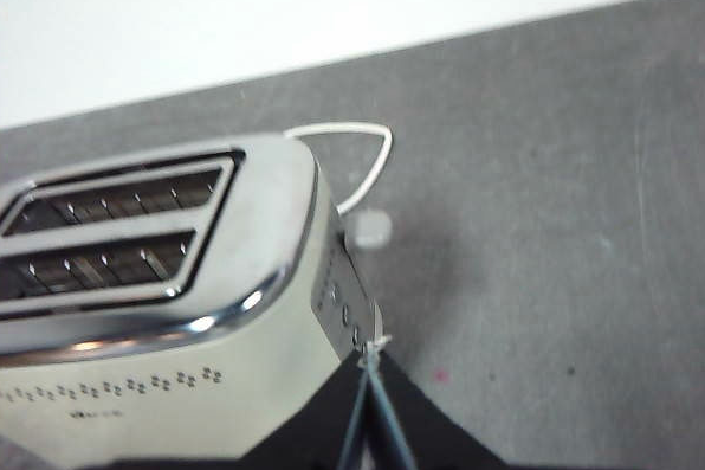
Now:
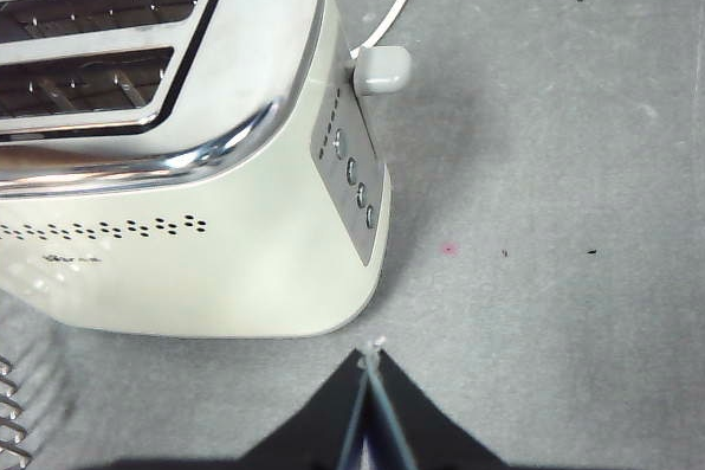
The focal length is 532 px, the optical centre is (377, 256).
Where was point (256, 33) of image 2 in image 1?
[263, 214]
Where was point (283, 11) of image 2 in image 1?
[284, 195]
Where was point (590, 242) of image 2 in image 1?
[568, 361]
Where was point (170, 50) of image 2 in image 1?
[193, 232]
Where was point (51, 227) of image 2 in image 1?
[82, 387]
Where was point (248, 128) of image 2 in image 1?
[260, 292]
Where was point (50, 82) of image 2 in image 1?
[84, 260]
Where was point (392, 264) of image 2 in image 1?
hidden
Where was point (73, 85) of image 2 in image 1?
[106, 262]
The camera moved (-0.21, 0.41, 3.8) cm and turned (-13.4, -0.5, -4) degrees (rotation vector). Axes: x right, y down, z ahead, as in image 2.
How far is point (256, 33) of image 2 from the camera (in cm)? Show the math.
Same point in image 1: (263, 214)
Lens distortion: small
Corrected for the turn = (263, 214) rotated by (13.4, 0.5, 4) degrees = (270, 76)
Parallax in y = 76 - 33 = 43 px
Pixels from centre = 76 - 256 = -180 px
Depth = (focal length * move down - pixels from centre * move ahead) / parallax = (532 * 0.41 - (-180) * 3.8) / 43 = (218.12 - (-684)) / 43 = 902.12 / 43 = 21.0 cm
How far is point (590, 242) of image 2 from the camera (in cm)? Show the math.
Same point in image 1: (568, 361)
Lens distortion: small
Corrected for the turn = (568, 361) rotated by (13.4, 0.5, 4) degrees = (566, 248)
Parallax in x = 566 - 590 = -24 px
Pixels from centre = 566 - 377 = 189 px
Depth = (focal length * move right - pixels from centre * move ahead) / parallax = (532 * (-0.21) - 189 * 3.8) / (-24) = (-111.72 - 718.2) / (-24) = -829.92 / (-24) = 34.6 cm
